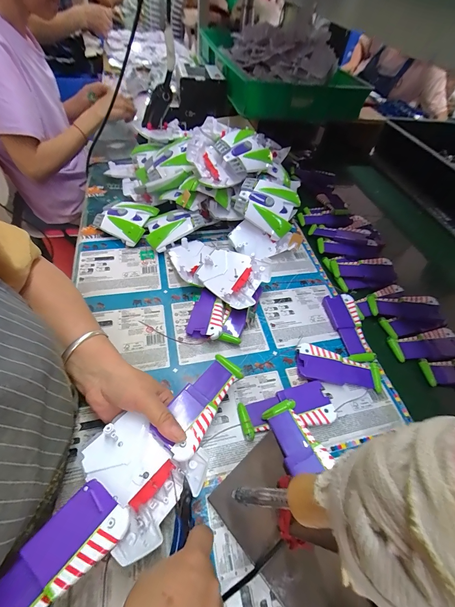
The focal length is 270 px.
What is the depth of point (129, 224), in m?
0.501
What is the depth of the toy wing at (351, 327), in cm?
43.4
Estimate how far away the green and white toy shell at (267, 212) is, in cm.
50.3
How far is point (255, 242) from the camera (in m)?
0.502
